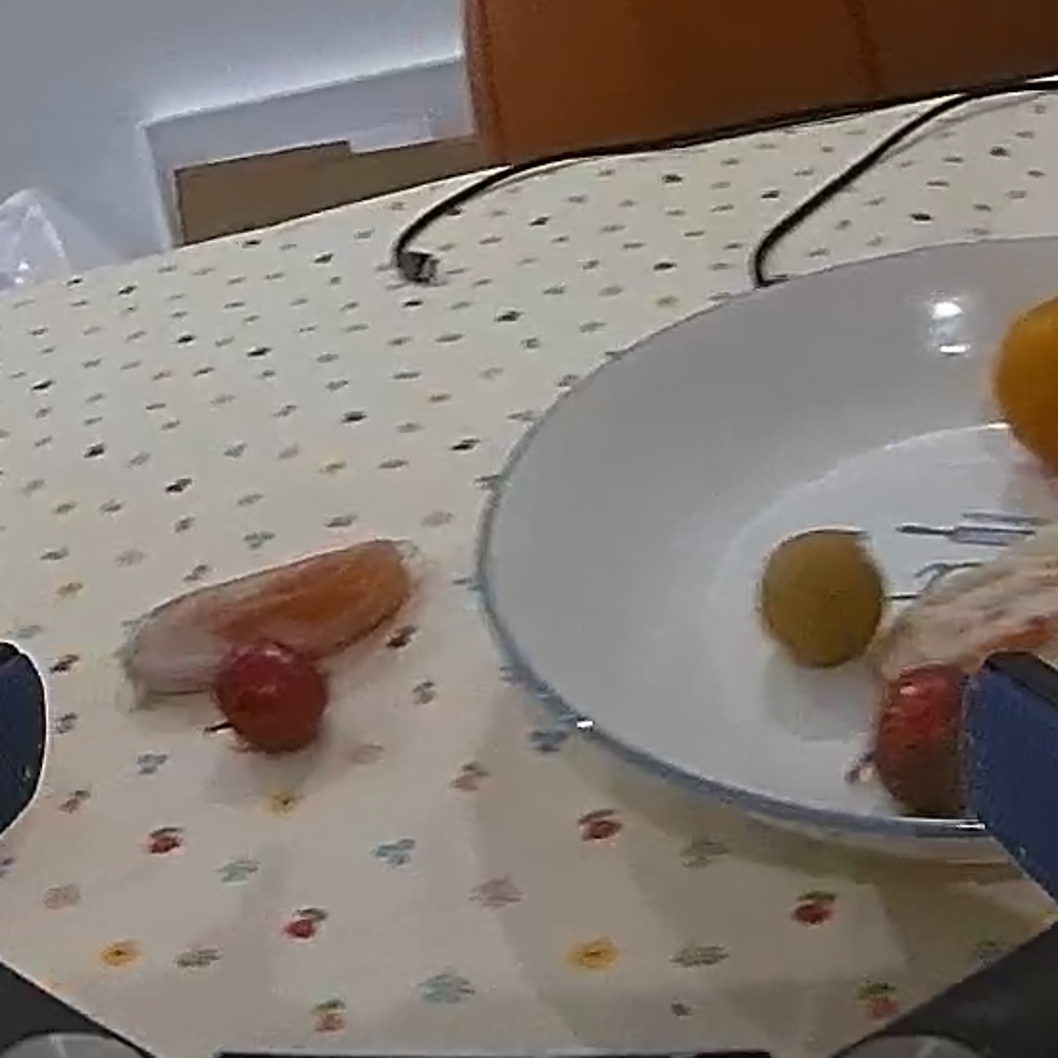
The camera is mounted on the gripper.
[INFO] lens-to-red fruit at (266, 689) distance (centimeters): 29.0
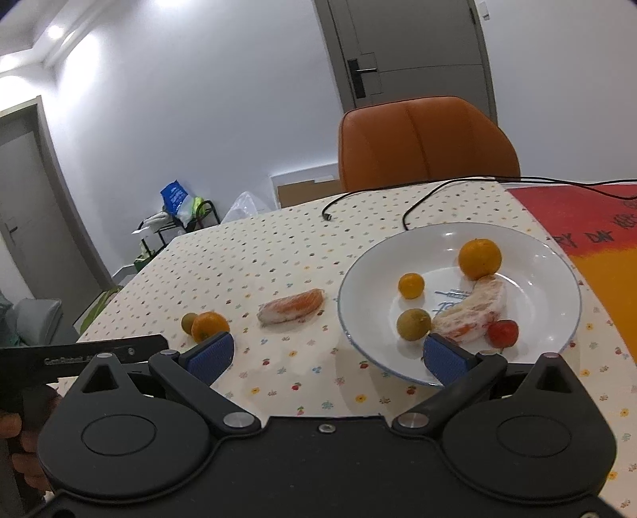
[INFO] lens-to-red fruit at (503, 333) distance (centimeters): 19.0
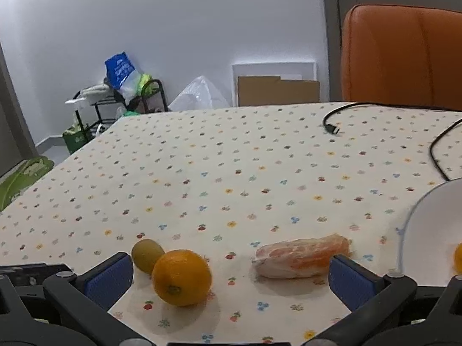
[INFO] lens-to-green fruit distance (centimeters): 23.2
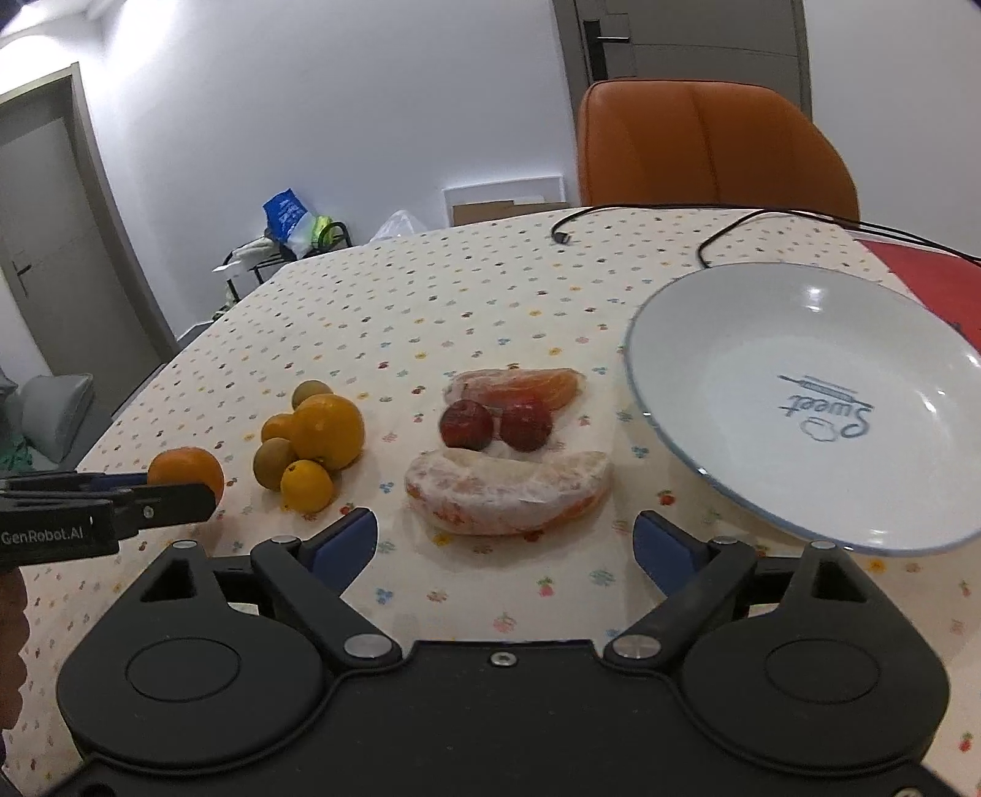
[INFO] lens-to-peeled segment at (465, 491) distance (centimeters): 17.4
